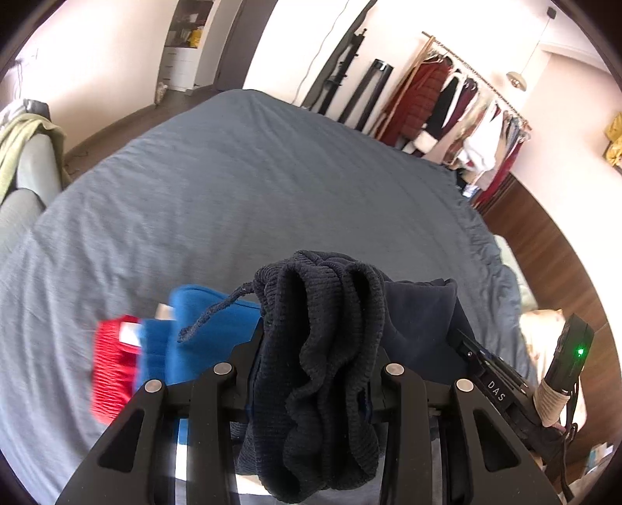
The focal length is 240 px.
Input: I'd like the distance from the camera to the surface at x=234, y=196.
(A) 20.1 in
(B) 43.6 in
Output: (A) 20.1 in
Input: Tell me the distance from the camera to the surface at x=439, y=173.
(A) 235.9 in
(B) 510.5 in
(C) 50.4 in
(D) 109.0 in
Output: (C) 50.4 in
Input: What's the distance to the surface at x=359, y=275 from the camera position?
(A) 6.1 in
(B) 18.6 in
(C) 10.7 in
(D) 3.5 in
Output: (D) 3.5 in
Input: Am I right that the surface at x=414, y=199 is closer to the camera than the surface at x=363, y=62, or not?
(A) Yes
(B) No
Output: (A) Yes
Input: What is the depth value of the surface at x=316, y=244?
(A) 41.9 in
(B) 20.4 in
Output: (B) 20.4 in
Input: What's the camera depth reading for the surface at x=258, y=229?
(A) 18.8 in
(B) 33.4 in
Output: (A) 18.8 in
